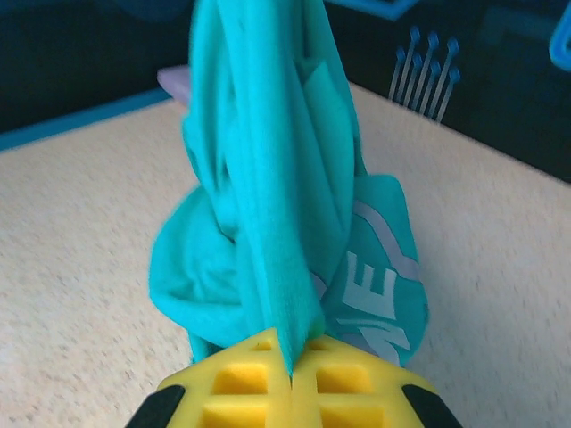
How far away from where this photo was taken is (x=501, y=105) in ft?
1.727

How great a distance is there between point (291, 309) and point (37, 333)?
36.0 centimetres

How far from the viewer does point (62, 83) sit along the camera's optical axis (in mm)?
619

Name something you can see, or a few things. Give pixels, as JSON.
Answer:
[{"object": "t-shirt", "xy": [268, 205]}]

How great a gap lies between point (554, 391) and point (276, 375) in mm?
346

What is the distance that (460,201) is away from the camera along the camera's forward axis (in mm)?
471

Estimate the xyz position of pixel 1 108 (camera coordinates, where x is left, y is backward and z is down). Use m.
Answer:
(0.482, -0.584, -0.185)

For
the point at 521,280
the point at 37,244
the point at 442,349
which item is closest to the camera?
the point at 442,349

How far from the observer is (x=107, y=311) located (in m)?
0.347

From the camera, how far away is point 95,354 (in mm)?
316

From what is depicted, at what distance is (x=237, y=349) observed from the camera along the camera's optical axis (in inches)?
3.08

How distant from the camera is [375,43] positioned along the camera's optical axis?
0.658 m

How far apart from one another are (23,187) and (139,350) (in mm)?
330

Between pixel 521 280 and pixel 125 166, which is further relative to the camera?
pixel 125 166

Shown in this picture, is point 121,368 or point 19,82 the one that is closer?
point 121,368

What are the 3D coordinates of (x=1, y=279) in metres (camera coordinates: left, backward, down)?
(0.309, -0.373, 0.067)

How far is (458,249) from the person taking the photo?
409 millimetres

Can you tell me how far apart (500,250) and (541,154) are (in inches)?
8.14
